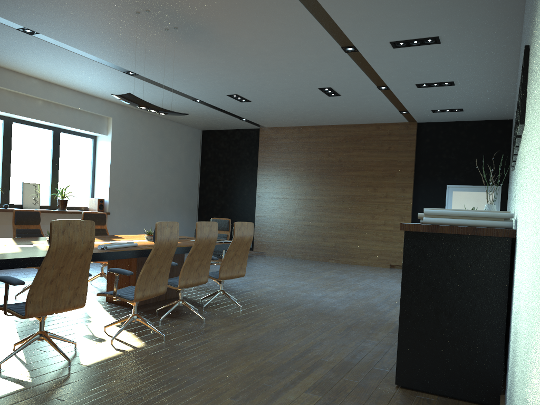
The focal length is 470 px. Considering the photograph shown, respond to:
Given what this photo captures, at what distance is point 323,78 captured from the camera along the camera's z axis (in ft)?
27.5

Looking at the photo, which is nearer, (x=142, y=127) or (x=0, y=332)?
(x=0, y=332)

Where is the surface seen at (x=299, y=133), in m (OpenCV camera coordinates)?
(0.83, -2.54, 13.05)

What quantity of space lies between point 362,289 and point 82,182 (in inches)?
284

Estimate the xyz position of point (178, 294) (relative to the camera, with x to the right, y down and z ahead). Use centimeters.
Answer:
(-129, 99, 657)

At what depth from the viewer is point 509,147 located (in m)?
10.8

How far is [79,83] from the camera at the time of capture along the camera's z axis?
968 centimetres

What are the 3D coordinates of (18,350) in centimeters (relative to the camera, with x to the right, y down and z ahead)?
(-191, 96, 354)

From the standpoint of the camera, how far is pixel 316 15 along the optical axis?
575 centimetres

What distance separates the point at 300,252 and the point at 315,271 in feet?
8.48

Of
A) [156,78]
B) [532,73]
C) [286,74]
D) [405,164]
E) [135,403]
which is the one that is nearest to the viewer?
[532,73]

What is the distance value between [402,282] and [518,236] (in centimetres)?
98

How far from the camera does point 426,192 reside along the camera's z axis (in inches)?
458

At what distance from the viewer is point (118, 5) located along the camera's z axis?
5.78m

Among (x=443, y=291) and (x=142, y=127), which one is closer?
(x=443, y=291)

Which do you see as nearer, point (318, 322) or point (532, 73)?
point (532, 73)

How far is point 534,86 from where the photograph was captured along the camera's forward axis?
6.45ft

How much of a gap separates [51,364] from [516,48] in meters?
6.82

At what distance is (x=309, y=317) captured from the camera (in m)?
5.71

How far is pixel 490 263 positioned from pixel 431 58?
484 centimetres

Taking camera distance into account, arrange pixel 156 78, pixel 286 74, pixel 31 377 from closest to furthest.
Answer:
pixel 31 377, pixel 286 74, pixel 156 78

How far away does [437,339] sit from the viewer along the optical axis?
337cm

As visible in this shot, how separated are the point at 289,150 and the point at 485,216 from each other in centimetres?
1012
